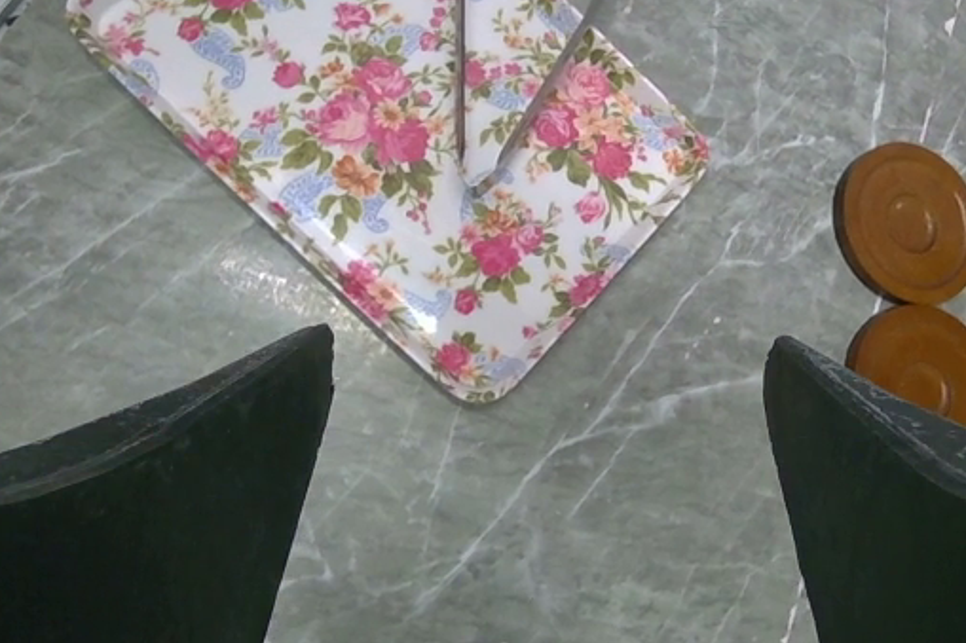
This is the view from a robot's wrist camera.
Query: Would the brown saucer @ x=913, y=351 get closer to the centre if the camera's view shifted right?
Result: Yes
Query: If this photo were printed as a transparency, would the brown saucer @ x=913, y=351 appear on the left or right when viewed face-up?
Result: Right
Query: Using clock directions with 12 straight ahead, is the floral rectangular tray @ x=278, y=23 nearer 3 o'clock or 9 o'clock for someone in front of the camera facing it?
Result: 3 o'clock
